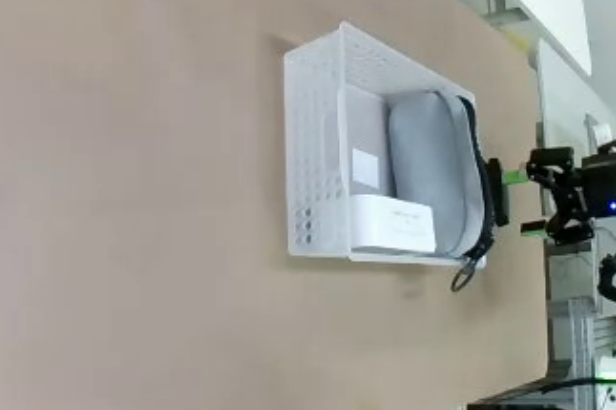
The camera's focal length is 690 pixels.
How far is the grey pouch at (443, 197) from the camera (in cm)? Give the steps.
Physical span ≈ 22.3 cm
Edges: (426, 93), (459, 288)
Span in pixels = √((459 - 426)² + (288 - 93)²) = 198 px
Distance = focal length × physical span / span in pixels = 690 × 22.3 / 198 = 77.7 cm
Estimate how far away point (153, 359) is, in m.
0.49
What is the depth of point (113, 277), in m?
0.47
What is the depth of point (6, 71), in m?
0.40
